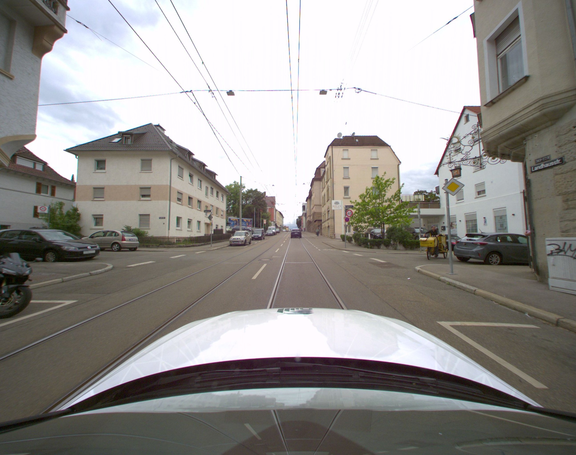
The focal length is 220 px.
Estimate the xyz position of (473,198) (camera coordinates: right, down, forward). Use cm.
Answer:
(1921, -291, 2288)

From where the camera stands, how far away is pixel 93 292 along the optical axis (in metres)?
5.35

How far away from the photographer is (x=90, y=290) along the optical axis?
5521 millimetres

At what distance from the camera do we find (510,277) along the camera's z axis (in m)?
5.85

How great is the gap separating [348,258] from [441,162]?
5.99m

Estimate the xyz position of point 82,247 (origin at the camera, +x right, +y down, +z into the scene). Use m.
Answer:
(-9.65, 0.96, 9.93)

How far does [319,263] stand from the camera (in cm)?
951

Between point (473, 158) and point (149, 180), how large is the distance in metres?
25.6

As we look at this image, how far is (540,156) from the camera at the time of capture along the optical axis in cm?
525

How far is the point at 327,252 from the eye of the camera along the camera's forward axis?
1498 centimetres

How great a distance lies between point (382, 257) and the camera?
38.6ft

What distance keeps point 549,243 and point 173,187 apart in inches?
1047

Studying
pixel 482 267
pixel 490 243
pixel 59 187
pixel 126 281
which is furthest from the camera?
pixel 59 187

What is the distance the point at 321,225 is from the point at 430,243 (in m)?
37.4

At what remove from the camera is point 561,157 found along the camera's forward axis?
4.82 metres

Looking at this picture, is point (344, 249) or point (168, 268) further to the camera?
point (344, 249)

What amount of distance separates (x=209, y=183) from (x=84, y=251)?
24.9 meters

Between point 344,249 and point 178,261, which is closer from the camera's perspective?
point 178,261

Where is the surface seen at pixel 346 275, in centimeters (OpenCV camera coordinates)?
(178, 157, 699)

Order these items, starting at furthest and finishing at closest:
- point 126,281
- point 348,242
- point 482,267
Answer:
point 348,242, point 482,267, point 126,281

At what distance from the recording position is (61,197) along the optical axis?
29.6m

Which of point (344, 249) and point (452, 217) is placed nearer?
point (344, 249)

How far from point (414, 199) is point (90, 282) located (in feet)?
113
